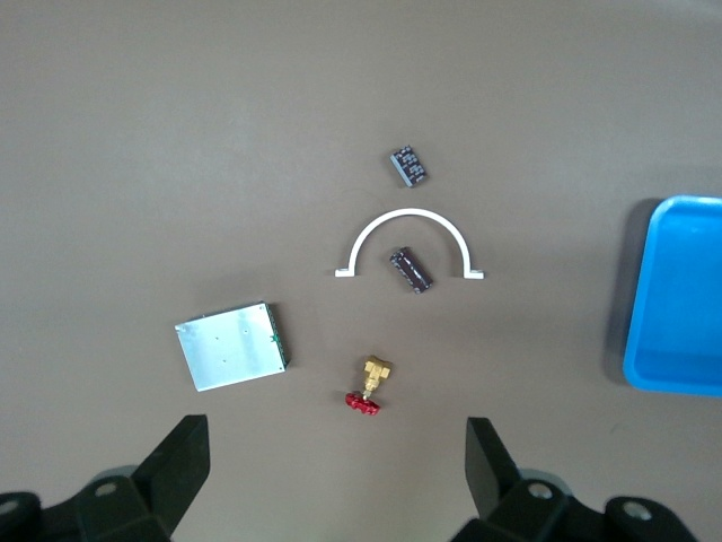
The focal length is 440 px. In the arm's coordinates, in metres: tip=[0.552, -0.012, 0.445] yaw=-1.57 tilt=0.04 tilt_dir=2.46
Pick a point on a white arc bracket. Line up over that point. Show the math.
White arc bracket: pixel (408, 212)
Going straight down, the gripper lands at: (366, 280)
Offset right in the picture ≈ 0.058 m
Offset up in the picture ≈ 0.093 m
Picture right, in the arm's axes = (cos(yaw), sin(yaw)) = (cos(-1.57), sin(-1.57)) = (0.001, -1.000)
Picture up, in the arm's axes = (-sin(yaw), cos(yaw)) = (1.000, 0.001)
Move = offset right × picture right + offset up × picture up = 0.058 × (0.001, -1.000) + 0.093 × (1.000, 0.001) = (0.093, -0.058) m
New position = tip + move = (0.552, -0.012) + (0.093, -0.058) = (0.645, -0.070) m
Length of the move = √(0.093² + (-0.058)²) = 0.110 m
Already lined up (within 0.02 m)? 0.110 ≥ 0.02, so no
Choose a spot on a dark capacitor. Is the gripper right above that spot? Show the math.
Dark capacitor: pixel (411, 269)
Going straight down, the gripper lands at: (366, 280)
Offset right in the picture ≈ 0.061 m
Offset up in the picture ≈ 0.018 m
Picture right, in the arm's axes = (cos(yaw), sin(yaw)) = (cos(-1.57), sin(-1.57)) = (0.001, -1.000)
Picture up, in the arm's axes = (-sin(yaw), cos(yaw)) = (1.000, 0.001)
Move = offset right × picture right + offset up × picture up = 0.061 × (0.001, -1.000) + 0.018 × (1.000, 0.001) = (0.018, -0.061) m
New position = tip + move = (0.552, -0.012) + (0.018, -0.061) = (0.570, -0.073) m
Length of the move = √(0.018² + (-0.061)²) = 0.064 m
Lined up (within 0.02 m)? 0.064 ≥ 0.02, so no
